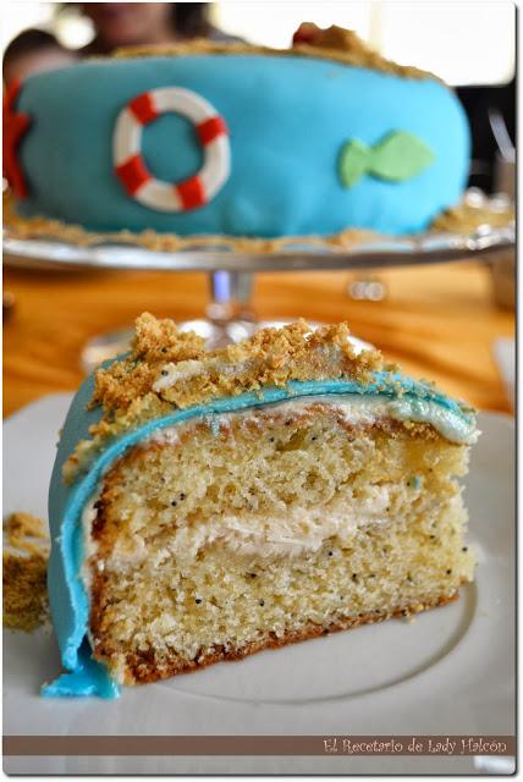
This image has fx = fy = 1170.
Operator: Of the two, point (x=324, y=114) and the cake located at (x=248, y=501), which one is farther back?
A. point (x=324, y=114) B. the cake located at (x=248, y=501)
Robot: A.
Operator: Point (x=262, y=171) — depth?
A. 18.4 inches B. 26.9 inches
Robot: A.
Operator: I need to know if point (x=472, y=582) is closer than 9 inches to the camera.
A. Yes B. No
Robot: B.
Operator: Camera-to-point (x=383, y=76) range?
A. 13.1 inches B. 27.8 inches C. 40.6 inches D. 19.1 inches
Robot: D.
Operator: how far is point (x=472, y=582) from the cake located at (x=248, y=501) in real life
A. 3.1 inches B. 1.8 inches C. 5.4 inches
Robot: A.
